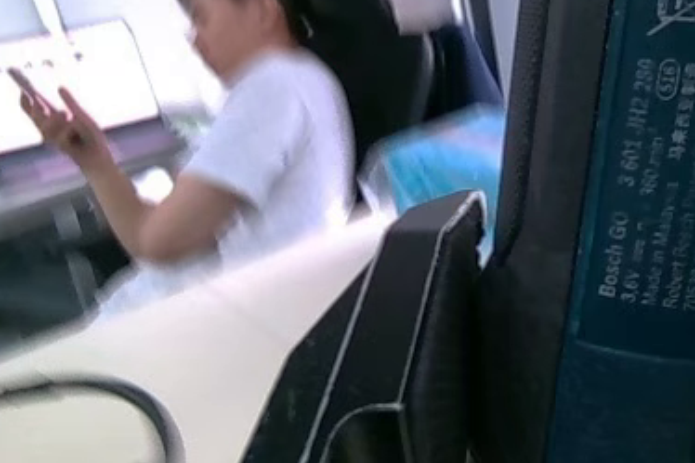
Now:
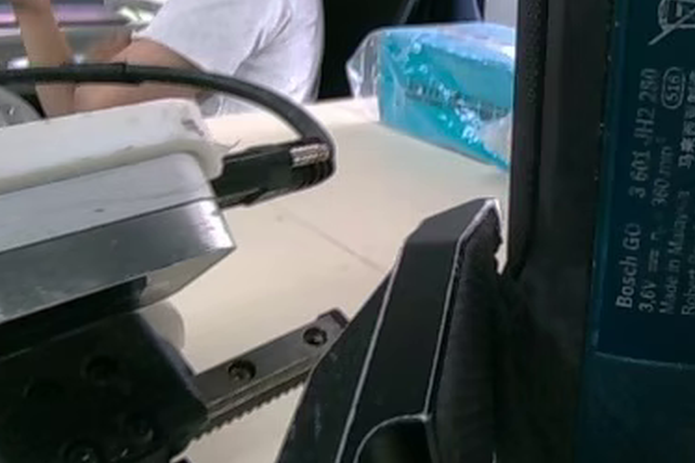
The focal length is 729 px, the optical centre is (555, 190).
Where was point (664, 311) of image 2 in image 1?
moved
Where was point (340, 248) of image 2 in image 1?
hidden
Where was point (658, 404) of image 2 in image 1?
moved
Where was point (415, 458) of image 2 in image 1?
on the gripper
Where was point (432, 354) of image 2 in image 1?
on the gripper
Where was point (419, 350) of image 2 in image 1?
on the gripper
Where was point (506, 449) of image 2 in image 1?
on the gripper
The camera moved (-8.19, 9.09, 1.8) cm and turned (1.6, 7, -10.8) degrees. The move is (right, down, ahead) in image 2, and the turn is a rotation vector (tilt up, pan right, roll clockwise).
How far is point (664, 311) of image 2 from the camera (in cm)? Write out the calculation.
In image 1: it moved, so can't triangulate
Depth ~ 7.1 cm
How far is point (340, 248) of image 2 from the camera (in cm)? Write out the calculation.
In image 1: hidden, so can't triangulate
Depth ~ 44.4 cm
